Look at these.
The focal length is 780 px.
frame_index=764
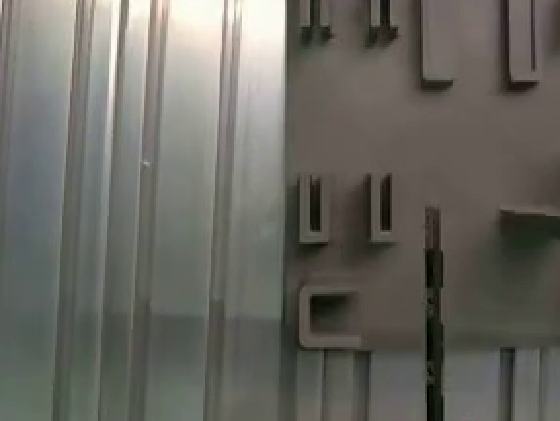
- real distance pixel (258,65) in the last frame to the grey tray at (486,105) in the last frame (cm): 12.6
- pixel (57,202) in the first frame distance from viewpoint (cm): 43.1
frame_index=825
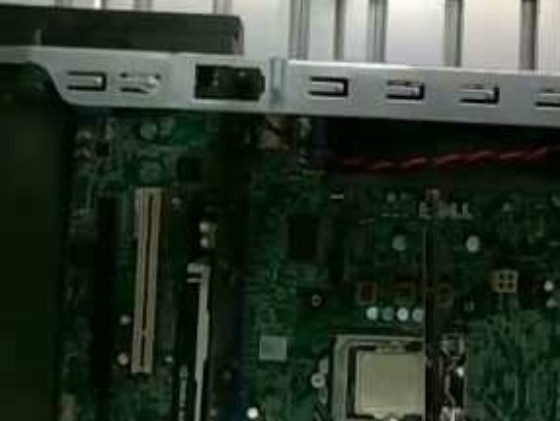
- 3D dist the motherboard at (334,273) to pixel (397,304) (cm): 3.4
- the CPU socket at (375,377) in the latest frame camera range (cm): 37.4
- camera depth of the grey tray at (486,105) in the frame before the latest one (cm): 40.7
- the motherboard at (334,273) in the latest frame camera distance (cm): 37.9
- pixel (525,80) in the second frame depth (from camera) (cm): 21.8
